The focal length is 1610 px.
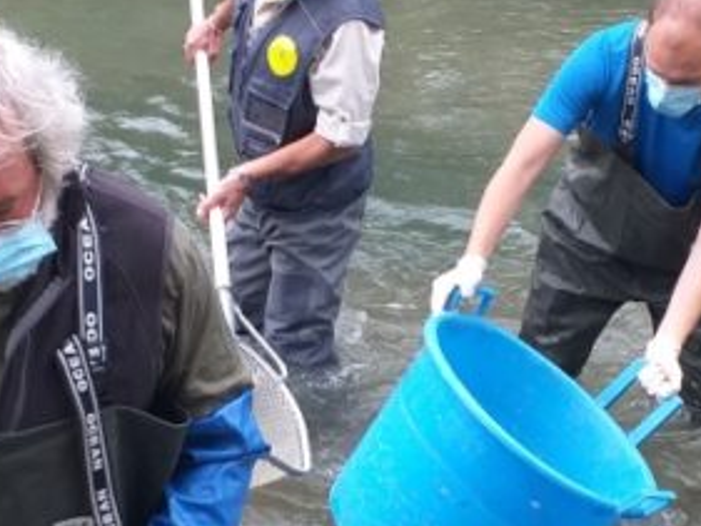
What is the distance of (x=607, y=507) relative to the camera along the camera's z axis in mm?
3794

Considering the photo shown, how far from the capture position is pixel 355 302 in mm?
6649

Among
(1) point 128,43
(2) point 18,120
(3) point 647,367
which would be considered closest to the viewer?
(2) point 18,120

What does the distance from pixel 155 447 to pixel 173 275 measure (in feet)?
0.91

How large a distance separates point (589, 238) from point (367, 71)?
846mm

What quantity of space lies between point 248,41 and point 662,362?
1.69m

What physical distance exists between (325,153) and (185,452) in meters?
2.44

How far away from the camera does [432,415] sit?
13.0 feet

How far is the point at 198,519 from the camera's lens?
2.51m

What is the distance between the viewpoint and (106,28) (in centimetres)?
1158

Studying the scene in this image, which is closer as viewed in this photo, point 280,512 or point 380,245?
point 280,512

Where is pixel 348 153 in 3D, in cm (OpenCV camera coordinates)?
(-1, -34, 505)

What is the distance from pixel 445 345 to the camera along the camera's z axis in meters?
4.27

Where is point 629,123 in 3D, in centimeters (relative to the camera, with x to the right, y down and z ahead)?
(79, -39, 464)

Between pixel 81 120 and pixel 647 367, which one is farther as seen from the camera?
pixel 647 367

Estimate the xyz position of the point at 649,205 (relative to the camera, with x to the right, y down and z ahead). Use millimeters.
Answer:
(873, -164, 4751)

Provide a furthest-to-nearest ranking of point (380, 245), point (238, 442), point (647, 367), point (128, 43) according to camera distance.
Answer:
point (128, 43)
point (380, 245)
point (647, 367)
point (238, 442)

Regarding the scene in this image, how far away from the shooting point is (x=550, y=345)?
206 inches

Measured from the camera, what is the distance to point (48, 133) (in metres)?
2.19

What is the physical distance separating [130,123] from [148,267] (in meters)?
6.89

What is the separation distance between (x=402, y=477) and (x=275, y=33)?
1511mm

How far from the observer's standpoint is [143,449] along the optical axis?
2451 millimetres

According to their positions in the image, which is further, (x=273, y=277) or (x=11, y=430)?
(x=273, y=277)
